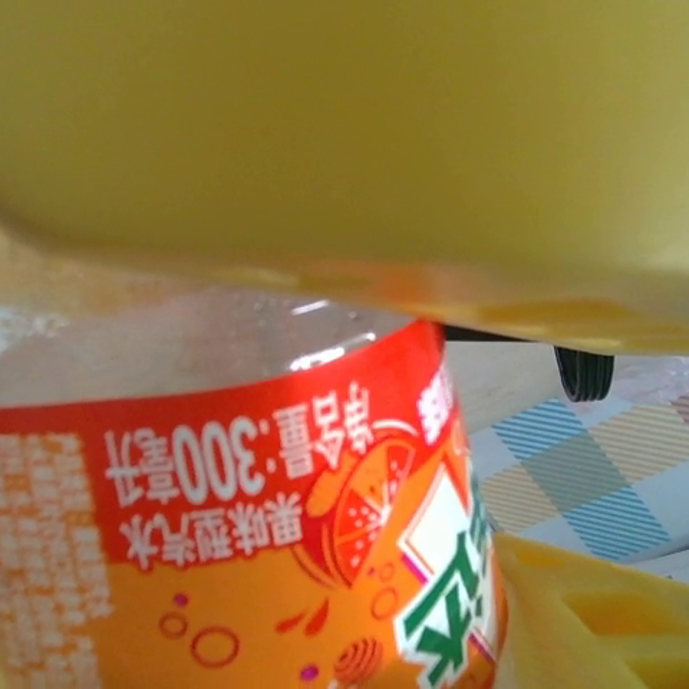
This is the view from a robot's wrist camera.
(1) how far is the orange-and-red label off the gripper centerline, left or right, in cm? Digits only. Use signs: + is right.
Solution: -0.3
